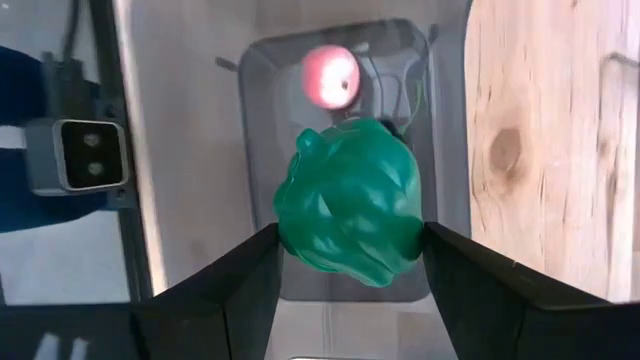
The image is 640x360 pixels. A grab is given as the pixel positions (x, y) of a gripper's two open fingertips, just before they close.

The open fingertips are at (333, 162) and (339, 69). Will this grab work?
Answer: No

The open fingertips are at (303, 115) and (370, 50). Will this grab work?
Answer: Yes

